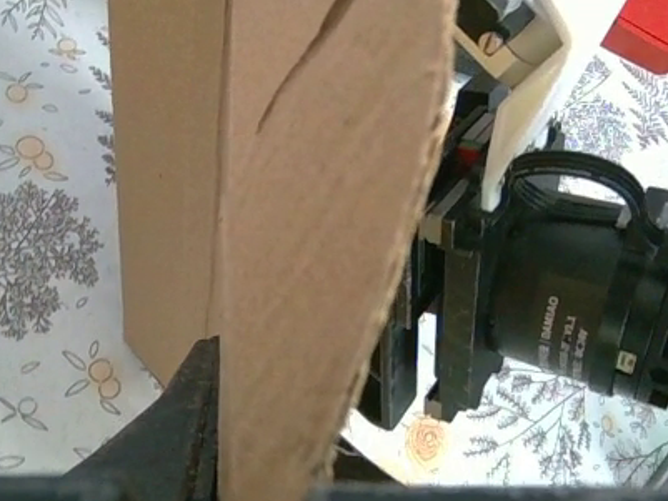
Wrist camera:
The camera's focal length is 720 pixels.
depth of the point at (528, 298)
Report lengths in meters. 0.22 m
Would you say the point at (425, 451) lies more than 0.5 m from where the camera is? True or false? false
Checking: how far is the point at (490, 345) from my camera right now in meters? 0.23 m
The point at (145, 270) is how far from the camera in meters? 0.24 m
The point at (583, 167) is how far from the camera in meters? 0.21 m
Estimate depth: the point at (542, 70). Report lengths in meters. 0.19 m
